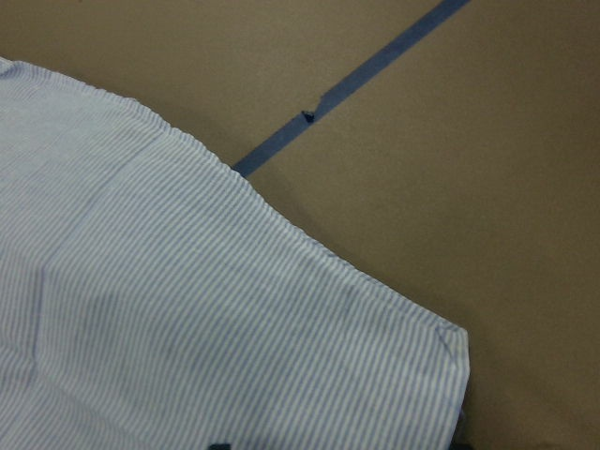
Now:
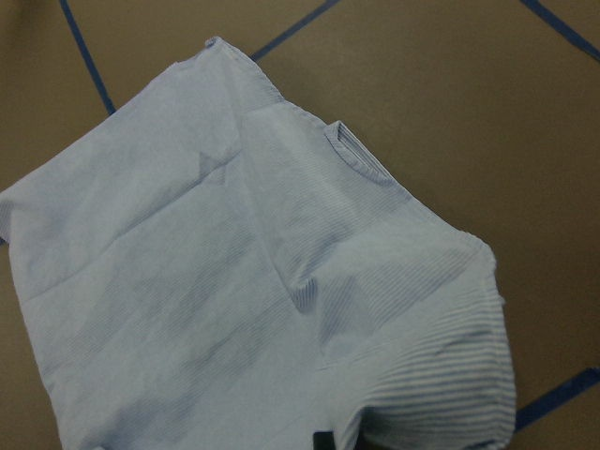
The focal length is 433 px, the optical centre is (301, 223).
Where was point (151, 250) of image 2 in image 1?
out of view
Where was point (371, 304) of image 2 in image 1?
out of view
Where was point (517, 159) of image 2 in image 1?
out of view
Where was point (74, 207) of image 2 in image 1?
out of view
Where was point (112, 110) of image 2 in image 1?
hidden
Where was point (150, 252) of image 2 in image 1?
out of view
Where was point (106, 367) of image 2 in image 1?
out of view
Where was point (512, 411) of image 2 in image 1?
out of view
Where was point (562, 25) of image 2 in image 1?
out of view
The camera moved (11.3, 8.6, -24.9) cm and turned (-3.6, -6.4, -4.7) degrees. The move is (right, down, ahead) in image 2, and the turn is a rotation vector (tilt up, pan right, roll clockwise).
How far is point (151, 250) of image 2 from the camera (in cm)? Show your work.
Match in image 1: out of view, so can't triangulate
Estimated depth ≈ 40.7 cm
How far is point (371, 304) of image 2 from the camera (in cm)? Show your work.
Match in image 1: out of view, so can't triangulate
Estimated depth ≈ 27.9 cm
